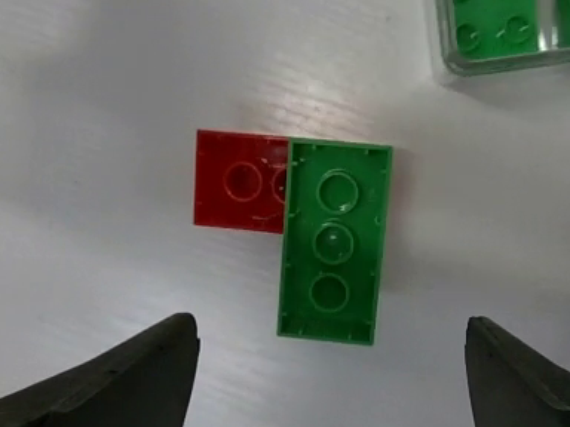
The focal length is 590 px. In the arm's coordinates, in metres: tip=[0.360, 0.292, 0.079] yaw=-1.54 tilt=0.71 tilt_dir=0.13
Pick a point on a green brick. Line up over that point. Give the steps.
Green brick: pixel (337, 242)
Spot straight below the gripper: (344, 293)
Offset right in the picture ≈ -0.002 m
Offset up in the picture ≈ 0.016 m
Picture right, in the arm's axes = (cos(yaw), sin(yaw)) = (cos(-1.54), sin(-1.54)) = (0.031, -1.000)
Picture up, in the arm's axes = (-sin(yaw), cos(yaw)) = (1.000, 0.031)
Move = offset right × picture right + offset up × picture up = -0.002 × (0.031, -1.000) + 0.016 × (1.000, 0.031) = (0.016, 0.002) m
Target = tip + move = (0.360, 0.292) + (0.016, 0.002) = (0.376, 0.294) m
Distance to move = √(0.016² + 0.002²) = 0.016 m
Lined up already (within 0.02 m)? 0.016 < 0.02, so yes
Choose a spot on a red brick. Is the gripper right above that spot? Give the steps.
Red brick: pixel (235, 177)
Spot straight below the gripper: (344, 293)
Offset right in the picture ≈ -0.036 m
Offset up in the picture ≈ 0.036 m
Picture right, in the arm's axes = (cos(yaw), sin(yaw)) = (cos(-1.54), sin(-1.54)) = (0.031, -1.000)
Picture up, in the arm's axes = (-sin(yaw), cos(yaw)) = (1.000, 0.031)
Move = offset right × picture right + offset up × picture up = -0.036 × (0.031, -1.000) + 0.036 × (1.000, 0.031) = (0.035, 0.037) m
Target = tip + move = (0.360, 0.292) + (0.035, 0.037) = (0.395, 0.329) m
Distance to move = √(0.035² + 0.037²) = 0.051 m
Lined up (within 0.02 m)? 0.051 ≥ 0.02, so no
